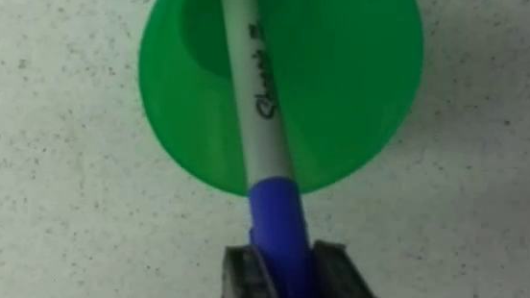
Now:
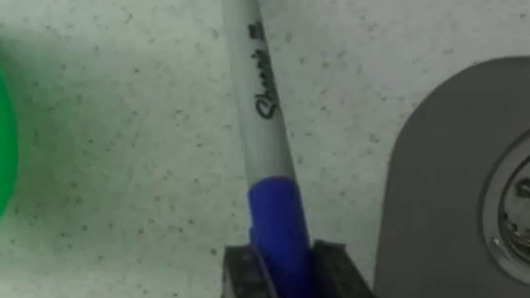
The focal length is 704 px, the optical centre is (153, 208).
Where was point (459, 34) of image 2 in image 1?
out of view
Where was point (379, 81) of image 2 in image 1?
out of view
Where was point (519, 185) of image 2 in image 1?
out of view
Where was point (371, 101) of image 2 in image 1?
out of view
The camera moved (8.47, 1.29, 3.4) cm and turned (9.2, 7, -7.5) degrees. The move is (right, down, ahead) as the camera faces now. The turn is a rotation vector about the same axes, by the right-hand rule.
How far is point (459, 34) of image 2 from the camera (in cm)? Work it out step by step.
Match in image 1: out of view, so can't triangulate
Depth ≈ 25.0 cm
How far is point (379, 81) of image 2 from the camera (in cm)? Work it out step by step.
Match in image 1: out of view, so can't triangulate
Depth ≈ 25.3 cm
